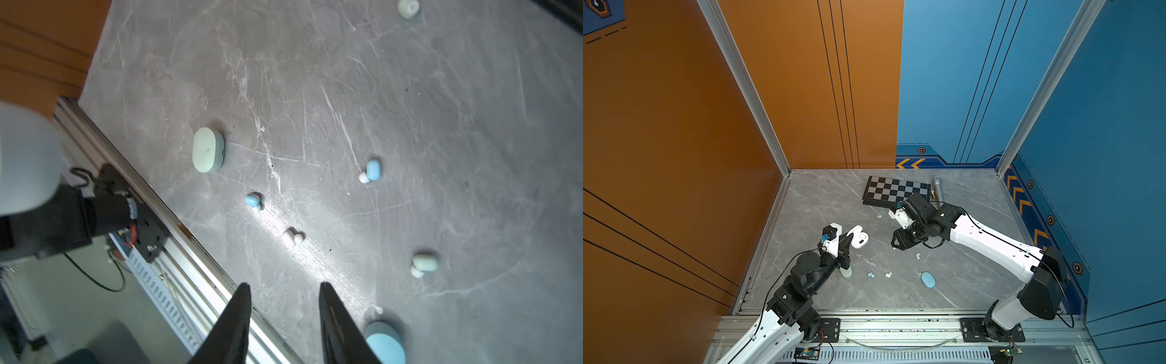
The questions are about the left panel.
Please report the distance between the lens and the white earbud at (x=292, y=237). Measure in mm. ~258 mm
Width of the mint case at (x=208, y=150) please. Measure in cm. ~4.5 cm
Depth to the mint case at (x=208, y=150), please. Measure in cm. ~28.1 cm
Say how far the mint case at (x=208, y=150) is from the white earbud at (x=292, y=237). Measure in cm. ~15.8 cm
